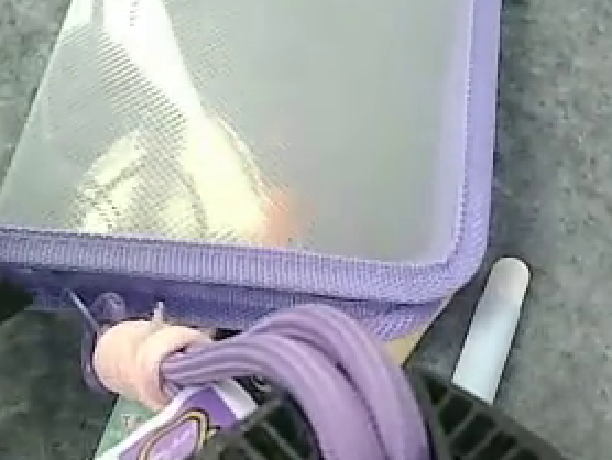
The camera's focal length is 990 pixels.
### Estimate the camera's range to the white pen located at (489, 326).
26.8 centimetres

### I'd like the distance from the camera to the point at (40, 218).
28.3 centimetres

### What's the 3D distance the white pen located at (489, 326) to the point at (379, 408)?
15.4 centimetres

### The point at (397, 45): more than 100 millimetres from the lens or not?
yes

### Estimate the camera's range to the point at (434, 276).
24.7 centimetres

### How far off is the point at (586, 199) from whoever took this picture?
29.4 centimetres

